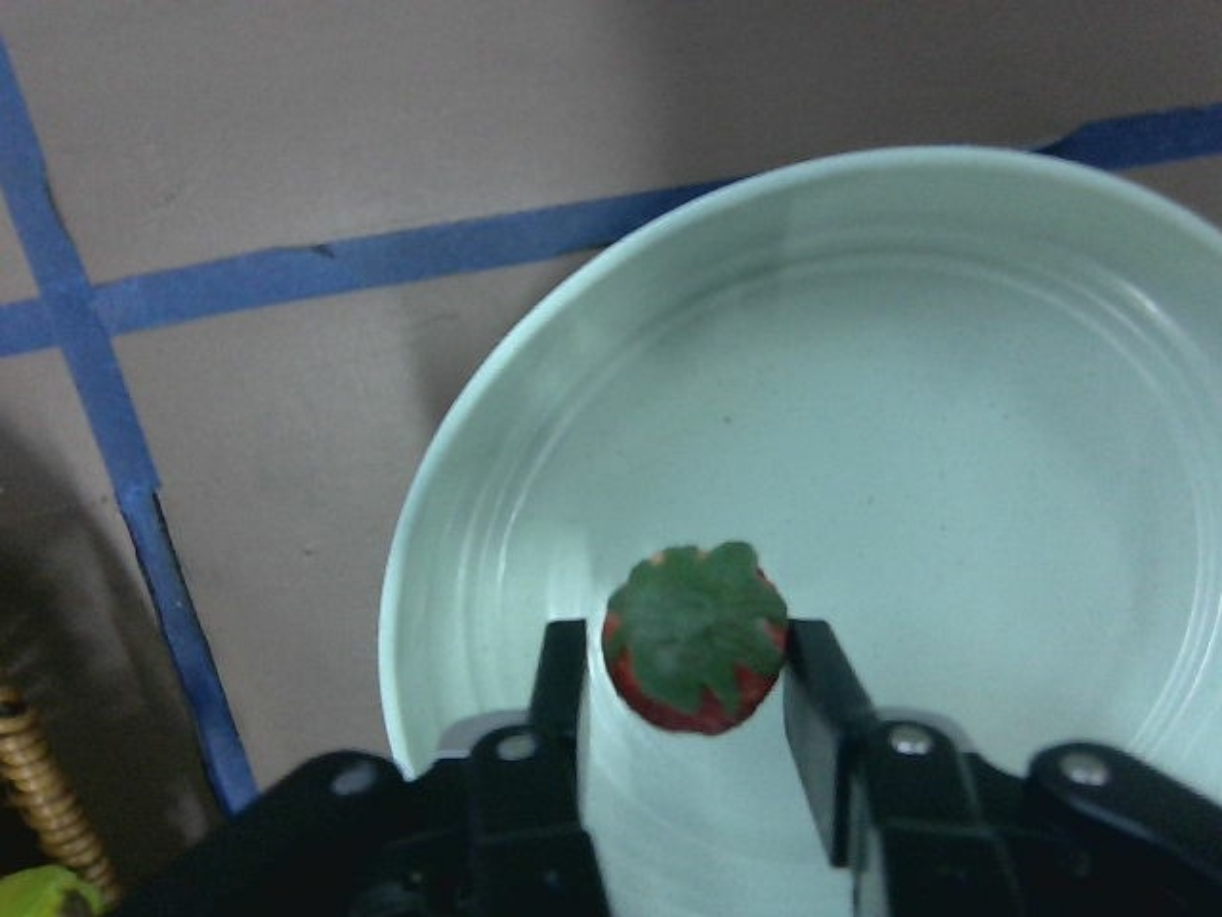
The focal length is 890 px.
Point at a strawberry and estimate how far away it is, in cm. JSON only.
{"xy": [694, 629], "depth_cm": 14.9}
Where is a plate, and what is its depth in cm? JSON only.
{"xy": [913, 371], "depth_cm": 17.6}
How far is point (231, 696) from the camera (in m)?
0.198
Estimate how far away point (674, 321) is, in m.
0.165
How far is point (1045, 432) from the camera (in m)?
0.181
